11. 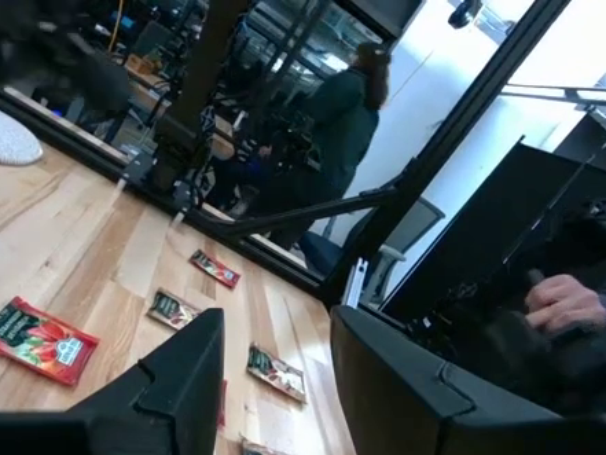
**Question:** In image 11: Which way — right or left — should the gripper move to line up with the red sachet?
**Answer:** left

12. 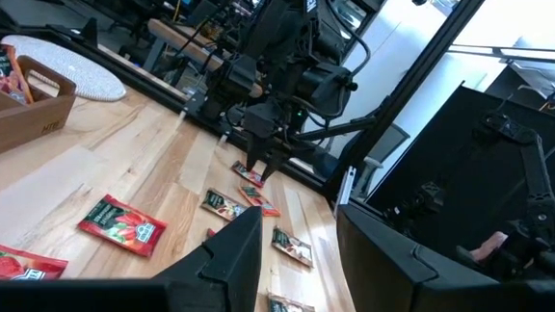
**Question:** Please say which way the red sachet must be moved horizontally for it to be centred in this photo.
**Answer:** right

